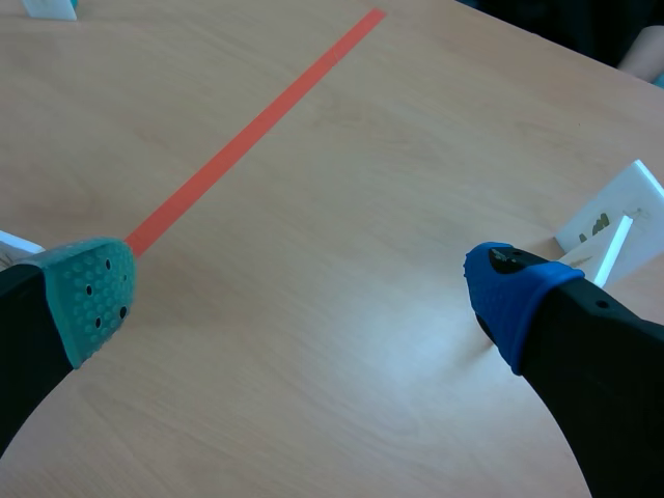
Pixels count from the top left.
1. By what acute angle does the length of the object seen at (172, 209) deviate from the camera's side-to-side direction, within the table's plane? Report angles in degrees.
58°
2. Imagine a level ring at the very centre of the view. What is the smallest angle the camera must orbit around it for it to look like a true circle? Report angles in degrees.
29°
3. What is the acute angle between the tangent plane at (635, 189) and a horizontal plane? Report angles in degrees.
87°
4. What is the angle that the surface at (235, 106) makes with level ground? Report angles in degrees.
0°
